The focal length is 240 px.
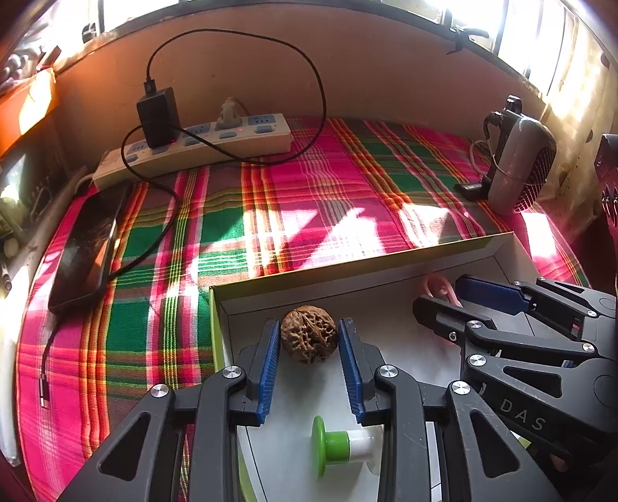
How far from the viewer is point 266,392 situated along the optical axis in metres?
0.072

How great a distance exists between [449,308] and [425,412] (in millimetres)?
67

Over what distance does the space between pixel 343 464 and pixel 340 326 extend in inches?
3.08

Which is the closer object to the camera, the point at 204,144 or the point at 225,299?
the point at 225,299

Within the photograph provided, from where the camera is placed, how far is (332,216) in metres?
0.203

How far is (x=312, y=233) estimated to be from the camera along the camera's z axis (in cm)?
18.7

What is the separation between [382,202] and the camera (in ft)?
0.725

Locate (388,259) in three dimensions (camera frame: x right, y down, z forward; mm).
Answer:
(46, 5, 135)

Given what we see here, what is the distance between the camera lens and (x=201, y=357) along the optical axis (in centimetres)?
12.2

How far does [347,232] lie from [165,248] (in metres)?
0.147

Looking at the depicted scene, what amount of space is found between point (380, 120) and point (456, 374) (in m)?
0.400

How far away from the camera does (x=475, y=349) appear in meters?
0.080

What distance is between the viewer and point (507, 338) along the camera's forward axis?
7.1 cm

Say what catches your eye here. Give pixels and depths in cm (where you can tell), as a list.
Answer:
- black charger [157,116]: 20.2 cm
- brown walnut [308,333]: 10.8 cm
- phone [86,250]
- power strip [198,144]: 23.2 cm
- green-and-white knob [340,445]: 7.8 cm
- white tray [387,268]: 14.2 cm

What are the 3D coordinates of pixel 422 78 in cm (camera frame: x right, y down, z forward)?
(19.5, -30.2, 30.8)

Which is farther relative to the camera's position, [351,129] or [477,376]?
[351,129]

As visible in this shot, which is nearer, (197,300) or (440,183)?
(197,300)

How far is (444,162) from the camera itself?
30.2 centimetres
